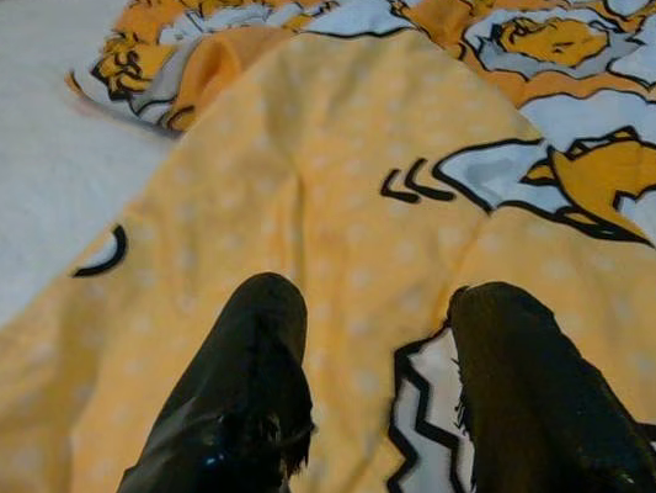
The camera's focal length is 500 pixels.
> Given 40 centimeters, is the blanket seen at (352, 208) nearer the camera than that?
Yes
